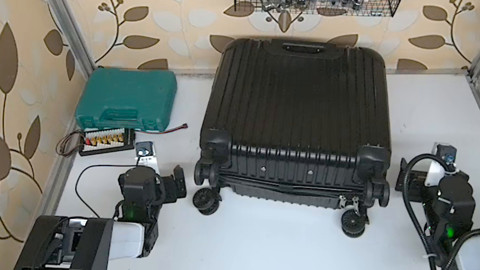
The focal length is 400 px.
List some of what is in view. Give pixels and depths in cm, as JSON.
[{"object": "small box of brass bits", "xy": [94, 141], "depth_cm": 105.7}, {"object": "green plastic tool case", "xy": [108, 98], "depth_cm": 113.4}]
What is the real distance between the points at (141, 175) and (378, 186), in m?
0.452
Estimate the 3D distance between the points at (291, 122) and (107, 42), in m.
0.679
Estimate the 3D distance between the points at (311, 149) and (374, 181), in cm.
13.5
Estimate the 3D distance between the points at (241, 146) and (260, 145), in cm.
3.8
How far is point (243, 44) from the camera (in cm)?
99.6
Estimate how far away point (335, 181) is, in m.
0.834
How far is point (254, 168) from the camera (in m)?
0.831
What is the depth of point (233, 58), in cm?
96.8
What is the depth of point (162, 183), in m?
0.870
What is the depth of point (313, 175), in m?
0.823
